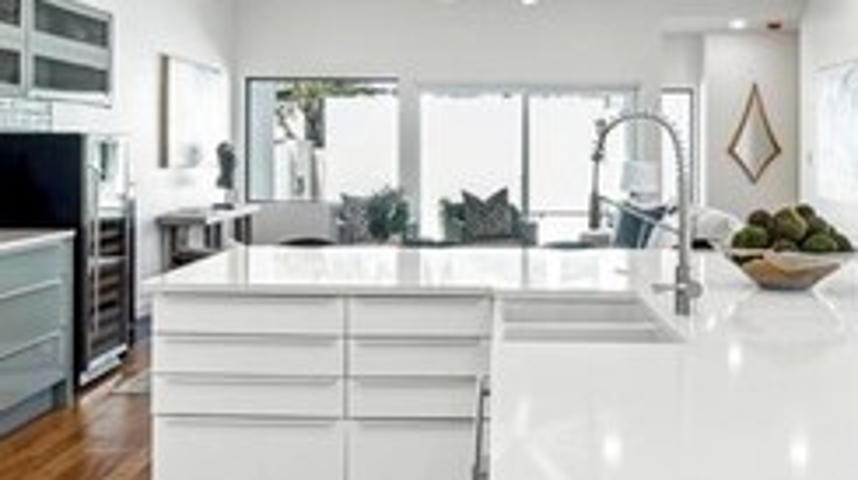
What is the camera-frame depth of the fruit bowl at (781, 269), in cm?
264.3
